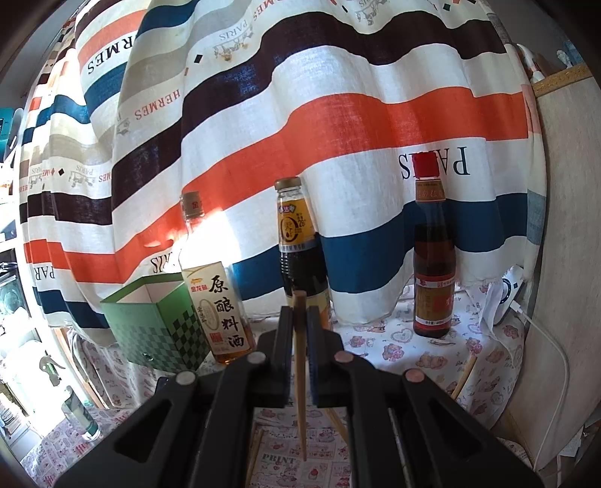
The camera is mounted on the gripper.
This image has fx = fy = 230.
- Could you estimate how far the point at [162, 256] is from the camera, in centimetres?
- 39.2 cm
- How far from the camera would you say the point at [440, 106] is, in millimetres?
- 189 mm
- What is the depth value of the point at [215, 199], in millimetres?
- 296 mm
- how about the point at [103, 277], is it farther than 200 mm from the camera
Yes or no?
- yes
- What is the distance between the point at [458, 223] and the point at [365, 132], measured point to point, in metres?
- 0.160 m
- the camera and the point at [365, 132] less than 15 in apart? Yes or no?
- yes
